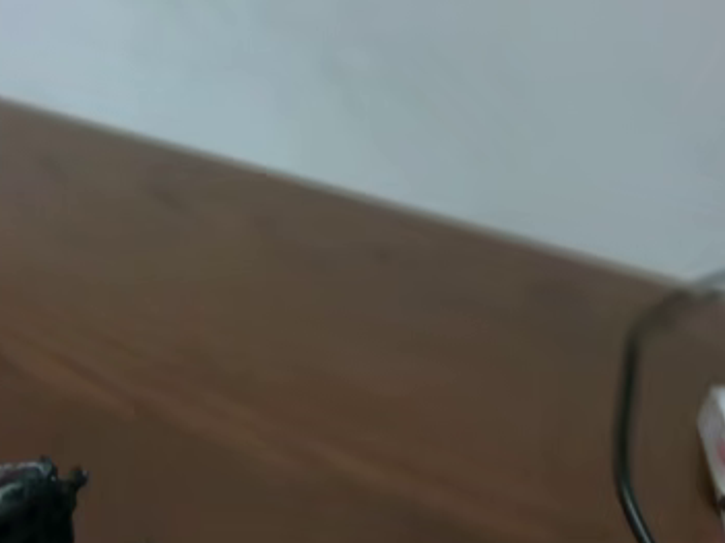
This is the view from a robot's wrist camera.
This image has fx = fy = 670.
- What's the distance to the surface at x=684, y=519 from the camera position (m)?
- 0.337 meters
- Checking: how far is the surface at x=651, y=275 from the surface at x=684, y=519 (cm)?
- 29.3 centimeters
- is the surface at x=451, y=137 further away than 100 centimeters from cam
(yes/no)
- no
